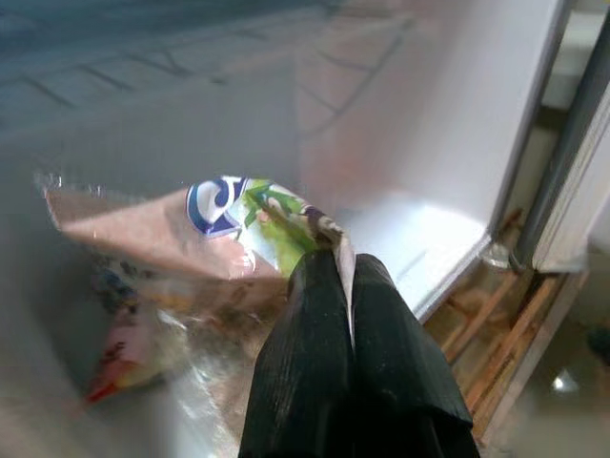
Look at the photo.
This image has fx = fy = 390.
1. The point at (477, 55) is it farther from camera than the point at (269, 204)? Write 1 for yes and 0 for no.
1
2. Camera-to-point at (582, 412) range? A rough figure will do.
89 centimeters
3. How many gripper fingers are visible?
Two dark gripper fingers are visible.
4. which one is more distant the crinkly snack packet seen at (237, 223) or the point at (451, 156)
the point at (451, 156)
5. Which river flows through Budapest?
The Danube
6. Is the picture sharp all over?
No, much of it is blurry, especially the background.
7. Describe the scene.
A dark gripper is pinching a crinkled plastic packet with a colorful printed label. Behind it is a smooth, pale surface like the inside of a bin or tray, with another packet with red on it lower down. Some brownish bars and a grey edge show on the right.
